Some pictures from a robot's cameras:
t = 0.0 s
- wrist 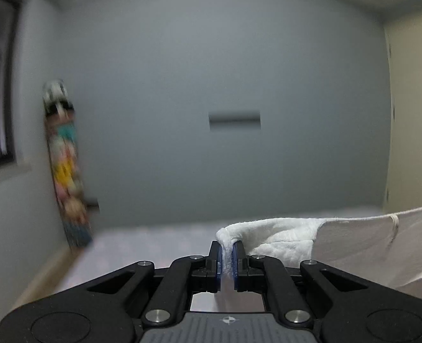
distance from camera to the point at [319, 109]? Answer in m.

1.8 metres

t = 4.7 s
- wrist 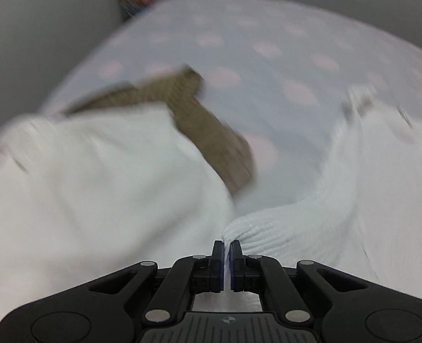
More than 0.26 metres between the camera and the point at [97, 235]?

nope

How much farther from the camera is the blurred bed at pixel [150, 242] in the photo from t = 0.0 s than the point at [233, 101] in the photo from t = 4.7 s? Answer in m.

0.7 metres

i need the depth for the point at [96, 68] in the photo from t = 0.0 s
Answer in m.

1.7 metres

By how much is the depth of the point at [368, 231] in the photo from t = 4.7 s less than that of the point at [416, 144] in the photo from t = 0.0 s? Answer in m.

1.1 metres

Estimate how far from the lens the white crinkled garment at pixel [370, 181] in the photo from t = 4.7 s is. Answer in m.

0.3 metres

